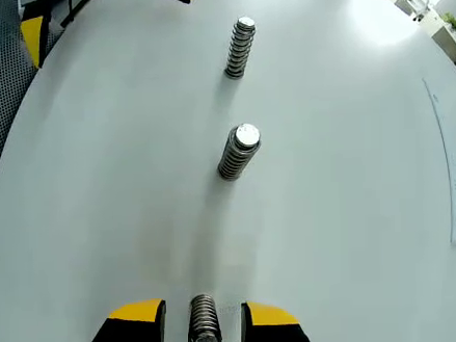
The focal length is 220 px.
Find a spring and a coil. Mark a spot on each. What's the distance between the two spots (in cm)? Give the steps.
Spring: pixel (244, 28), depth ≈ 11.4 cm
Coil: pixel (242, 145), depth ≈ 9.8 cm
Gap across the image ≈ 9.0 cm
Depth gap = 11.4 - 9.8 = 1.6 cm
Distance = √(gap across the image² + depth gap²) = √(9.0² + 1.6²) = 9.1 cm
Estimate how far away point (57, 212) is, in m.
0.145
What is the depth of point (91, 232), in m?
0.144
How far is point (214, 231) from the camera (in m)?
0.146
